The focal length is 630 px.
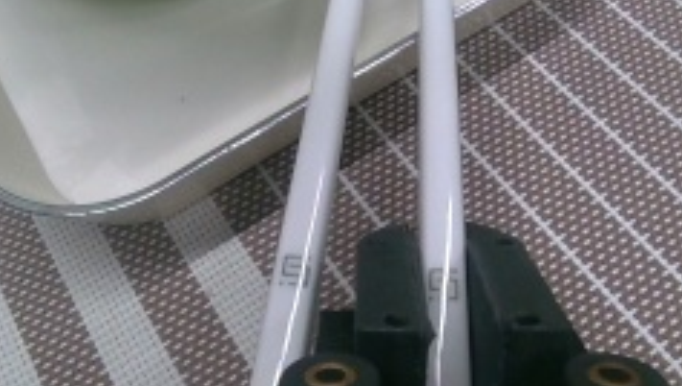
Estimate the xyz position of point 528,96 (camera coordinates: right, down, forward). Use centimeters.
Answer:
(4.1, -2.1, 13.7)

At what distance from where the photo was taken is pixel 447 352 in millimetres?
83

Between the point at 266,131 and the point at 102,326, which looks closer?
the point at 266,131

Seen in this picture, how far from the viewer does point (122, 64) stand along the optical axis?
0.496ft

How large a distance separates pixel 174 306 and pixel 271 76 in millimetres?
56

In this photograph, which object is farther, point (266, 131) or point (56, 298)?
point (56, 298)

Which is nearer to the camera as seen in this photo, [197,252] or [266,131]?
[266,131]

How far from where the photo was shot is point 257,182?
0.440 feet

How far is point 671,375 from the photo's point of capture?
0.344ft

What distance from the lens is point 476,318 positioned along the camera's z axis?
83mm

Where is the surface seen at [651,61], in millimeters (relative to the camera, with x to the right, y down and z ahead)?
(69, -29, 138)

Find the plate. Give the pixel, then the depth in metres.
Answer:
[50, 84], 0.151 metres

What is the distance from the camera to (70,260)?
13.0 centimetres

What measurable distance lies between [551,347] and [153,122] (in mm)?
102

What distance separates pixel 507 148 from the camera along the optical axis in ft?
0.431

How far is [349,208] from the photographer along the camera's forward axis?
128mm

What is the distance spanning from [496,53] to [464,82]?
0.011m

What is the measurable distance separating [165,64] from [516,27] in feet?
0.270
